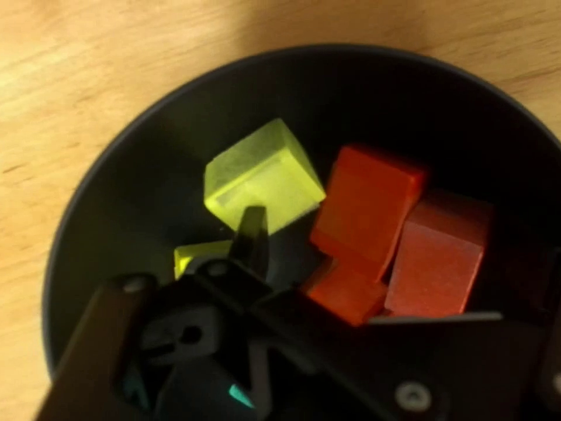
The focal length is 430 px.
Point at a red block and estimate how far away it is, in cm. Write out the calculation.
Pixel: (448, 223)
Edges: (398, 248), (478, 269)
Apparent size = √((478 − 398)² + (269 − 248)²) = 83 px
Actual size ≈ 2.8 cm
Depth = focal length × actual size ÷ apparent size = 430 × 2.8 ÷ 83 = 14.5 cm
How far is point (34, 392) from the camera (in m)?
0.23
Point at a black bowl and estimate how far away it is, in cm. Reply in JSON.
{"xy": [381, 97], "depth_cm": 14.6}
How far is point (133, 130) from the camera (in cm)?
12.3
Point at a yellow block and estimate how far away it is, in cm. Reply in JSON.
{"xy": [261, 174], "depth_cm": 15.1}
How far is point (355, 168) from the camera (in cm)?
15.7
